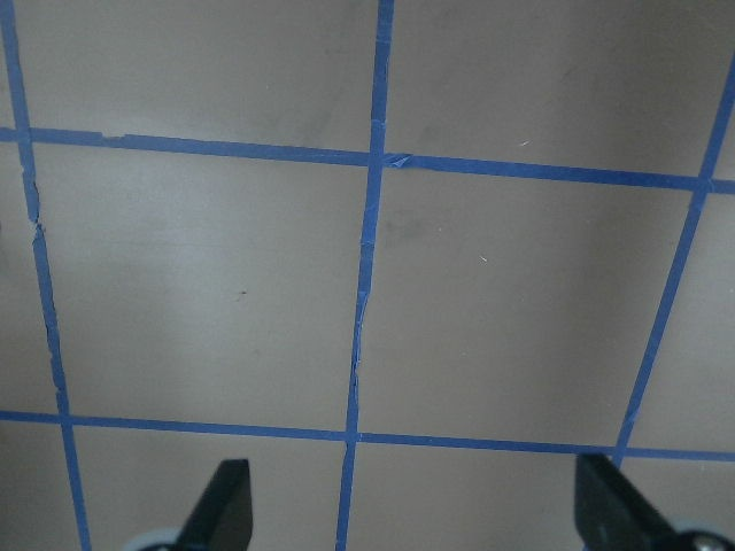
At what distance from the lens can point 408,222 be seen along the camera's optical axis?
0.390 metres

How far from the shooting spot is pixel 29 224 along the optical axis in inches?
15.24

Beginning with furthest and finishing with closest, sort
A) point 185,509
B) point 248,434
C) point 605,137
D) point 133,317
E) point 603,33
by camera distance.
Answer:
point 185,509
point 248,434
point 133,317
point 605,137
point 603,33

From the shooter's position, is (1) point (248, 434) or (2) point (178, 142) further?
(1) point (248, 434)

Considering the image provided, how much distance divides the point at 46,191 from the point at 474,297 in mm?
323

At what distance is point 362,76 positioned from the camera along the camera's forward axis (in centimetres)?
35.3

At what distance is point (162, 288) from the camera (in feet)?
1.336

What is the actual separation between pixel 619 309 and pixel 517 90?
0.622 feet

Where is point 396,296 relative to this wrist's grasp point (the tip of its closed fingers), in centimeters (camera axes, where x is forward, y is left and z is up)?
(25.2, -0.9, 4.3)

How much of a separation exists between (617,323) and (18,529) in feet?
1.859

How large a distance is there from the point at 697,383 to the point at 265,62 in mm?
424

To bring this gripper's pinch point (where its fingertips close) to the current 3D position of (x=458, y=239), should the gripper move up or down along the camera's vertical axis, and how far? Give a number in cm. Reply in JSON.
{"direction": "up", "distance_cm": 8.6}

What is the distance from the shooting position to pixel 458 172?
0.378 meters

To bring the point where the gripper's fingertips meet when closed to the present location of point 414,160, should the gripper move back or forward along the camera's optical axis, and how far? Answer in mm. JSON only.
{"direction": "forward", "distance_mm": 213}

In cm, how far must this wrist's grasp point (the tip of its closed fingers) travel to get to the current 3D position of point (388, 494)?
35.3

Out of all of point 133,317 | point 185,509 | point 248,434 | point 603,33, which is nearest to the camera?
point 603,33

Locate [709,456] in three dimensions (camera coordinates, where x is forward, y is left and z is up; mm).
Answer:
(473, -303, -160)

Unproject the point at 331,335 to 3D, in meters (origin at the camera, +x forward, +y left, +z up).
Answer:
(0.424, 0.030, -0.046)

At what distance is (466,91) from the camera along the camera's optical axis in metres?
0.357

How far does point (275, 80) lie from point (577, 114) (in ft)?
0.675

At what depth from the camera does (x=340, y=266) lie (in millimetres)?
403

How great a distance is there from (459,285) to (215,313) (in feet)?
0.627

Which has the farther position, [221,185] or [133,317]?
[133,317]

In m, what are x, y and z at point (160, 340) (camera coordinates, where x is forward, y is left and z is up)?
(0.424, 0.166, -0.050)

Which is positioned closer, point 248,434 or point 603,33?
point 603,33

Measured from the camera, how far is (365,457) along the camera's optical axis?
46.9cm

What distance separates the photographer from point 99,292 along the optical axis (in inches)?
16.04
